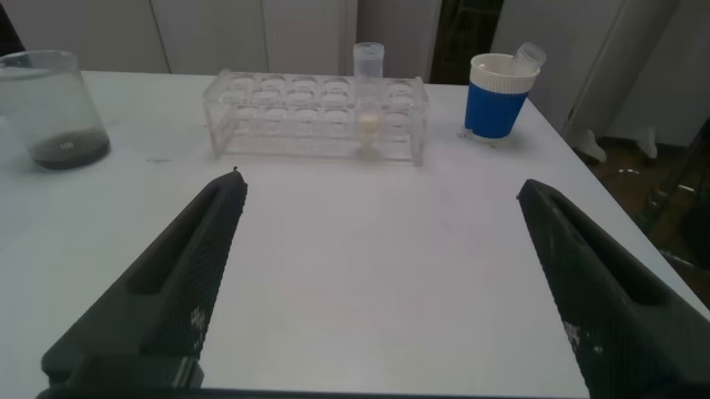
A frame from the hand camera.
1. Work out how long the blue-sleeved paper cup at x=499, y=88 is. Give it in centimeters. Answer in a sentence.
It's about 10.4 cm long.
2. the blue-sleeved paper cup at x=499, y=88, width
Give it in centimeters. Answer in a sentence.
I'd say 6.3 cm.
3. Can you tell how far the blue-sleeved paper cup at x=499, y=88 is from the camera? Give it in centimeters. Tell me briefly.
Around 40.5 cm.
